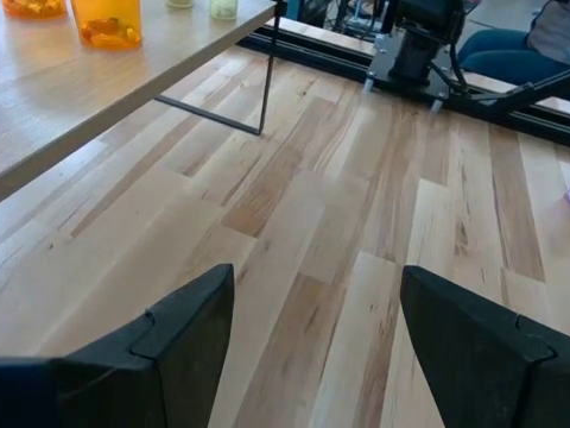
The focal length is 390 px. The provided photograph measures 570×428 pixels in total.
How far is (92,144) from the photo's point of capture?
0.408 meters

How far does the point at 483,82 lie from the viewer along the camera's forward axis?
68.4 cm

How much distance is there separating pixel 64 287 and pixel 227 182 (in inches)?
6.92

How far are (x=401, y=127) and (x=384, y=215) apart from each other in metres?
0.195

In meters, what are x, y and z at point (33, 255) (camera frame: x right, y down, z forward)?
(-0.196, 0.032, 0.300)

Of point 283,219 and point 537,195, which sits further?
point 537,195

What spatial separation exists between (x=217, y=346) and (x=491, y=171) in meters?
0.496

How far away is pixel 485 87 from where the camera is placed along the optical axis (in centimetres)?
67.0

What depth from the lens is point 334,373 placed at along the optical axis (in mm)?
268

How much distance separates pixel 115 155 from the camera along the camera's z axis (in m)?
0.401

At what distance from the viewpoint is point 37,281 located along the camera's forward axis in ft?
0.935

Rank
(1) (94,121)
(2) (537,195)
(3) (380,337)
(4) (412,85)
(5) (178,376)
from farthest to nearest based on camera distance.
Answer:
(4) (412,85)
(2) (537,195)
(3) (380,337)
(1) (94,121)
(5) (178,376)

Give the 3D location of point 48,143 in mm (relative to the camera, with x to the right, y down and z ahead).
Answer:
(-106, -32, 173)

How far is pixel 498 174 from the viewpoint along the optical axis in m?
0.486

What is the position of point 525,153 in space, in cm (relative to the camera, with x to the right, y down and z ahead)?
(34.0, -8.5, 53.5)

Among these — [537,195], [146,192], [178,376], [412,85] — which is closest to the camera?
[178,376]

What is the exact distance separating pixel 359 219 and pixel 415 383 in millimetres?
164

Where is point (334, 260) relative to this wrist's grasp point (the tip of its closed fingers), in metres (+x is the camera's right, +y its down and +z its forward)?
(0.032, 0.022, 0.233)

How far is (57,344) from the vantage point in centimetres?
25.4

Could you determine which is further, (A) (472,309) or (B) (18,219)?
(B) (18,219)

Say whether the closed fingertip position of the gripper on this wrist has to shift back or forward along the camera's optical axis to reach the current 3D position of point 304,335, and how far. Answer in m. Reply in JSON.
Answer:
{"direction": "forward", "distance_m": 0.177}

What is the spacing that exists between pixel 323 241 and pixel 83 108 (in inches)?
8.92

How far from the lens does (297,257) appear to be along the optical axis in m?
0.340

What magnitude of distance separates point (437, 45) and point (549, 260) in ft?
1.123

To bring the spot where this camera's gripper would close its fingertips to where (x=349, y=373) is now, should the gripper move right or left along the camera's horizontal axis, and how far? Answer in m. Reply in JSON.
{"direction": "right", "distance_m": 0.034}

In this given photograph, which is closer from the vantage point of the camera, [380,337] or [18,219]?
[380,337]

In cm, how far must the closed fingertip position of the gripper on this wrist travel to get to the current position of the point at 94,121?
15.4
